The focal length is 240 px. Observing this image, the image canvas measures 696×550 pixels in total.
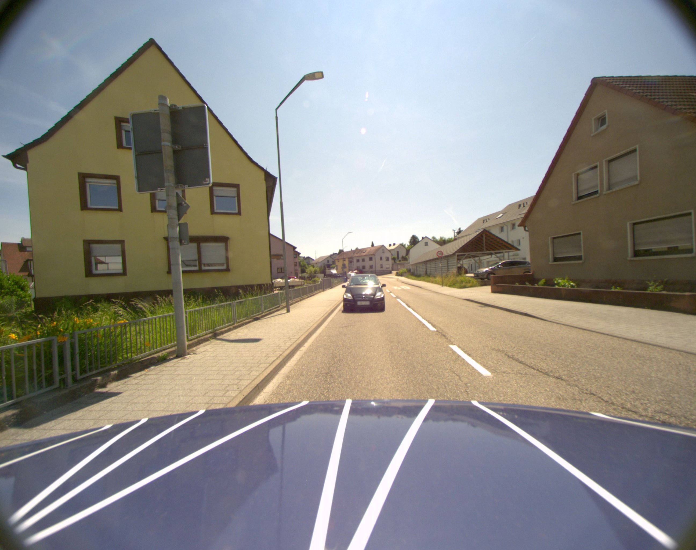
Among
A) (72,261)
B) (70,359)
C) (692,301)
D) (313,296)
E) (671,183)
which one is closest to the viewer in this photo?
(70,359)

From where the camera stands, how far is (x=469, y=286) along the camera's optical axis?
62.3ft

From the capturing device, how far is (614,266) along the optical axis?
9.90m

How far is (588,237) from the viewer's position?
10.9 metres

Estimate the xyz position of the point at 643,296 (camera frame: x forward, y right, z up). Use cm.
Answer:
(742, 893, -57)

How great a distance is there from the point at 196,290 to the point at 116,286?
3.09 metres

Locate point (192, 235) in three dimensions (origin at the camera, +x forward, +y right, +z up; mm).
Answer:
(11726, -7513, 2042)

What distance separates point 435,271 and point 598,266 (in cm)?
2220

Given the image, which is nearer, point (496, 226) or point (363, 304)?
point (363, 304)

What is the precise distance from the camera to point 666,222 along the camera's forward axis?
8.35 m

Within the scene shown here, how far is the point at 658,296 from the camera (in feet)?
23.8

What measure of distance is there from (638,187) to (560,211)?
3.29 metres

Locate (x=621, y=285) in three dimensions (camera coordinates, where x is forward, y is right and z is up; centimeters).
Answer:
(969, 1079, -32)

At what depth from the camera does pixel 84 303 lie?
32.0 feet

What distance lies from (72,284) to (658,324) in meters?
20.0

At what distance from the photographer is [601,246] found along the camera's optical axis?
10363mm

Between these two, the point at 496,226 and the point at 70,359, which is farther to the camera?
the point at 496,226

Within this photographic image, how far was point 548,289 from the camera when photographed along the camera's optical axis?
10690 mm

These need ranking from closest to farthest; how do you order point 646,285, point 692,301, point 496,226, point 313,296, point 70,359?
point 70,359 → point 692,301 → point 646,285 → point 313,296 → point 496,226

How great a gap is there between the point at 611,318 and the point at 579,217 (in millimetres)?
6484

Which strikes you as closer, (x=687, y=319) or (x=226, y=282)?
(x=687, y=319)

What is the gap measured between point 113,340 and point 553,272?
17.1 meters

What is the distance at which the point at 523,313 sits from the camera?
8.45 meters
